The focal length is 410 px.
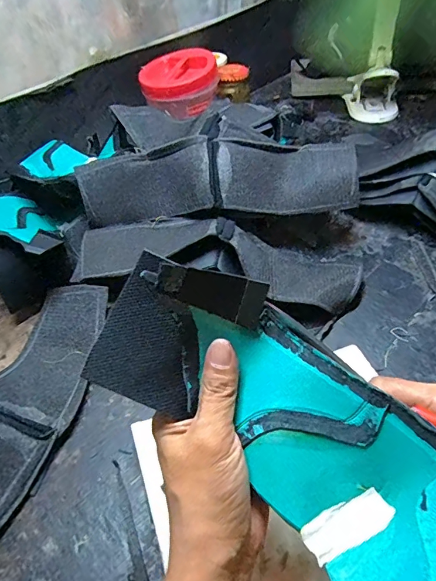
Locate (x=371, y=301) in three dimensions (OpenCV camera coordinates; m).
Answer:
(0.172, 0.012, 0.460)

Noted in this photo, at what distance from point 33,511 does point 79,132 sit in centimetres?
54.1

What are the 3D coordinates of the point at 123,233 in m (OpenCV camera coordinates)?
(-0.112, -0.067, 0.491)

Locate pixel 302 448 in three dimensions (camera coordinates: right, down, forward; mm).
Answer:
(47, 88, 228)

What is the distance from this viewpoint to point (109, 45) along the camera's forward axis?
25.83 inches

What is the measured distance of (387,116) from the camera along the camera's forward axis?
72.2cm

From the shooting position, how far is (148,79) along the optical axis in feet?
2.05

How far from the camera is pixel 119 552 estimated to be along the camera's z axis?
315 mm

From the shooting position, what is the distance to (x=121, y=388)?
227 mm

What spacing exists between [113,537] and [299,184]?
0.40 metres

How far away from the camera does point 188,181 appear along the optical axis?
473 millimetres

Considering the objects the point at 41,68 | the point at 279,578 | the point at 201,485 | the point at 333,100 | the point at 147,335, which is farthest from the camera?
the point at 333,100

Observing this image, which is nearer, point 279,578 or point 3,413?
point 279,578

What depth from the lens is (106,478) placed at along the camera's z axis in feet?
1.16

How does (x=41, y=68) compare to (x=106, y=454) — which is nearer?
(x=106, y=454)

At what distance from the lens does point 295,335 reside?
24.5 centimetres

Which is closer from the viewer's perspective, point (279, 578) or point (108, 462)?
point (279, 578)

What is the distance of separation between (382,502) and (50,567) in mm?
255

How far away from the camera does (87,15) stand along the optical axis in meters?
0.62

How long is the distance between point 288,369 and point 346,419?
41 millimetres

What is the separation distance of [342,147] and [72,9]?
44.9 centimetres

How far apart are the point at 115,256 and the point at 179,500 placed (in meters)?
0.31

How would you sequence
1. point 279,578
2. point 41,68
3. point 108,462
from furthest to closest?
point 41,68 > point 108,462 > point 279,578
